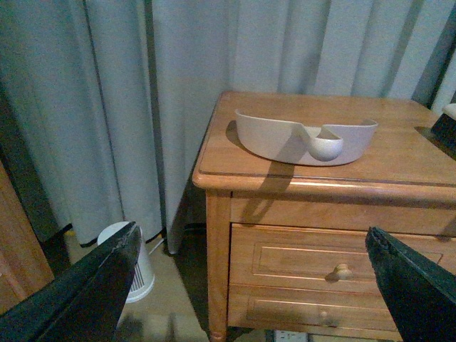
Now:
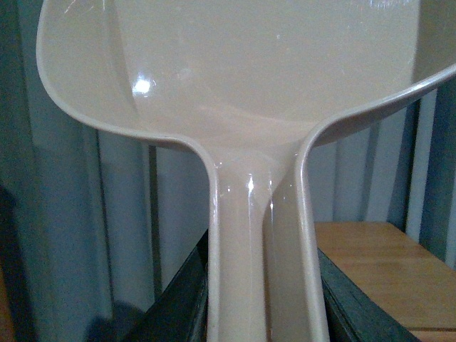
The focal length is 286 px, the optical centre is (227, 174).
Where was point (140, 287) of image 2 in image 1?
[140, 150]
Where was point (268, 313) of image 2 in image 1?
moved
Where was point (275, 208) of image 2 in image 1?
moved
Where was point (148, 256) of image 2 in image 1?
[148, 118]
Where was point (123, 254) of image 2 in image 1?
[121, 112]
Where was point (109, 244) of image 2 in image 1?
[105, 100]
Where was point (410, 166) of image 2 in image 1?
out of view
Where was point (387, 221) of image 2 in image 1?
[412, 99]
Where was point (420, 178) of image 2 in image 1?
out of view
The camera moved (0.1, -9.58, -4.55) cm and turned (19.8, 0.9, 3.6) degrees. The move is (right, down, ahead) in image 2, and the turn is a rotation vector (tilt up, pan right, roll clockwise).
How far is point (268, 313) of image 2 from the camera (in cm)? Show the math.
Match in image 1: it moved, so can't triangulate
Depth ≈ 7.9 cm
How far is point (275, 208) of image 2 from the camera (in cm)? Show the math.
Match in image 1: it moved, so can't triangulate
Depth ≈ 8.8 cm
